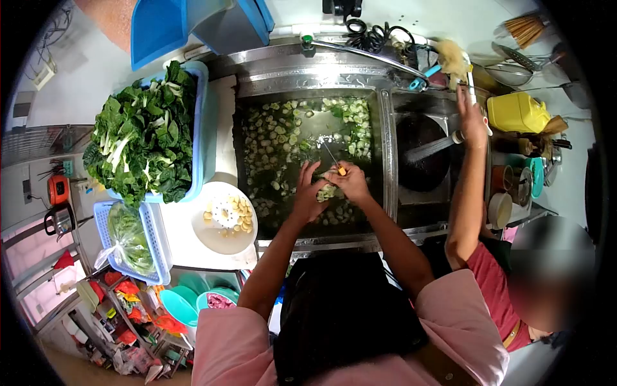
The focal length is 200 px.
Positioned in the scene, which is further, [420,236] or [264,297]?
[420,236]

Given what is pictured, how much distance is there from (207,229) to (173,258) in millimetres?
261

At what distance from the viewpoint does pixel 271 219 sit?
0.730m

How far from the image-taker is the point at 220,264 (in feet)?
2.023

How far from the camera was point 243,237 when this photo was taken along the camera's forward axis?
22.93 inches

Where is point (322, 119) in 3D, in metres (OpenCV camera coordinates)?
(0.092, -0.309, 0.766)

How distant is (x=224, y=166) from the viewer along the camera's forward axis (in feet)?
1.818

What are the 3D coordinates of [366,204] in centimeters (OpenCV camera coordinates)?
(16.1, 2.2, 45.9)

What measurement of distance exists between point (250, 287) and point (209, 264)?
0.332 m

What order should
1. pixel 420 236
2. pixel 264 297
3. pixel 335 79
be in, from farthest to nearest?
1. pixel 420 236
2. pixel 335 79
3. pixel 264 297

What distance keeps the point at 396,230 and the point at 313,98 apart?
0.508m

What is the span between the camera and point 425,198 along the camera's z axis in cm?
80.5

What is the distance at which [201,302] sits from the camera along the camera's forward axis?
65.8 centimetres

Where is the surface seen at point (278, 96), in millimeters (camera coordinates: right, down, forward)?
(-80, -355, 649)

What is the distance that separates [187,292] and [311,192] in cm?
72.5

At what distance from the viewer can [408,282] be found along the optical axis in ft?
1.198

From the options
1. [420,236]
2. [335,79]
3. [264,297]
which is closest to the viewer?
[264,297]

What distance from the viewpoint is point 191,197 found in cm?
42.3

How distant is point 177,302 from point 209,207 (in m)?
0.627

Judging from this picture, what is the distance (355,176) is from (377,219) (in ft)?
0.392

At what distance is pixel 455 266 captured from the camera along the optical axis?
33.0 centimetres

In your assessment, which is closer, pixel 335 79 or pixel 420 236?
pixel 335 79
